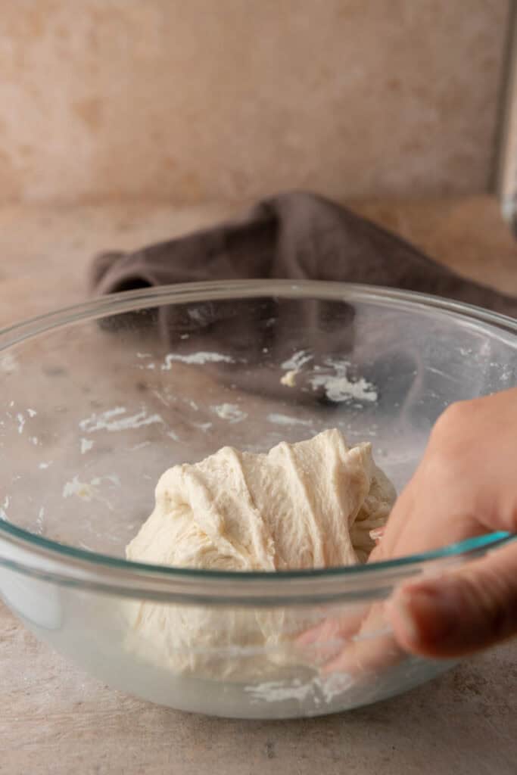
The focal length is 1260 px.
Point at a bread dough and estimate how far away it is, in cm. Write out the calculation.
Pixel: (254, 536)
Opposite edges: (140, 650), (368, 443)
Size in the image = √((368 - 140)² + (650 - 443)²) = 308 px
True size ≈ 14.5 cm
Depth = focal length × true size / size in the image = 1260 × 14.5 / 308 = 59.3 cm
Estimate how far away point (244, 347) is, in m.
0.771
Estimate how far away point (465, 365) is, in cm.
70.3
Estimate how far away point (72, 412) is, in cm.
72.5
